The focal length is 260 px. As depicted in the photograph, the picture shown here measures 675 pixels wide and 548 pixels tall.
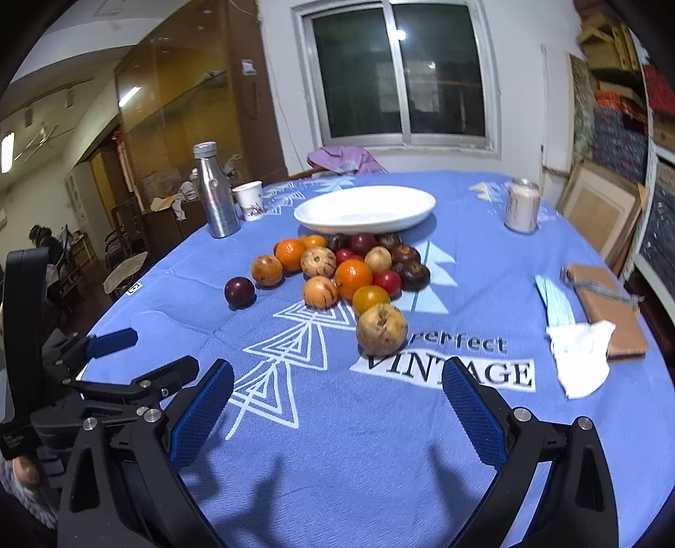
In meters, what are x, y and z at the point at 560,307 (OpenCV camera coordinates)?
(0.244, 0.022, 0.210)

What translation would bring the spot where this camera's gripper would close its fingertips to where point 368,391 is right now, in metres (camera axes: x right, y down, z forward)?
(0.022, 0.047, 0.066)

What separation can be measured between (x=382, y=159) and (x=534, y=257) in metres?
1.37

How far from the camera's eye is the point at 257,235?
50.3 centimetres

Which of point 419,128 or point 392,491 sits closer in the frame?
point 392,491

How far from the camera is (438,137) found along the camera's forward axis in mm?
1337

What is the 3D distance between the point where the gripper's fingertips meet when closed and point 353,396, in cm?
8.4

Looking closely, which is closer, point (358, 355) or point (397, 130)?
point (358, 355)

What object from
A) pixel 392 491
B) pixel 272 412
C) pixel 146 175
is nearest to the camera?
pixel 392 491

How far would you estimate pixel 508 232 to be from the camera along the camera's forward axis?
1.265 feet

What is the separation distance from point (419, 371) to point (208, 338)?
232mm

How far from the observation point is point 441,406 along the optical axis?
0.18 metres

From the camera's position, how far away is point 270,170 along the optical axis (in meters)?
1.45

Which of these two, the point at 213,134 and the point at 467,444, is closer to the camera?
the point at 467,444

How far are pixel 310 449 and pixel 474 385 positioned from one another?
135 millimetres

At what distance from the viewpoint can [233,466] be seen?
151 mm

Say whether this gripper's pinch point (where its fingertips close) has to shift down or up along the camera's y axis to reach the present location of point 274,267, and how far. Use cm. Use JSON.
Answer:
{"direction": "up", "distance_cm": 6.2}

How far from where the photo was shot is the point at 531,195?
0.33 meters

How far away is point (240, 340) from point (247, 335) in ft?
0.03

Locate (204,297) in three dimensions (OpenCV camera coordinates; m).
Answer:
(-0.199, 0.016, 0.349)

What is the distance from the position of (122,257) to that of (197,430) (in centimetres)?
234.6

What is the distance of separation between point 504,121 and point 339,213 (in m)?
1.36

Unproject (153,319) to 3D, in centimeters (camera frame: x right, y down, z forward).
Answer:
(-27.9, 4.9, 31.7)

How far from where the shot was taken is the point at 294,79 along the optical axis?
122.4 centimetres

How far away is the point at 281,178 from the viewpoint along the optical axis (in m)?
1.57

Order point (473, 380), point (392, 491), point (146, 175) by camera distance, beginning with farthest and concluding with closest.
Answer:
point (146, 175)
point (392, 491)
point (473, 380)

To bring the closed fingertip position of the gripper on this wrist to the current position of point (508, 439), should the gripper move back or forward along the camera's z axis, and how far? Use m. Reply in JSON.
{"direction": "back", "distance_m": 0.074}
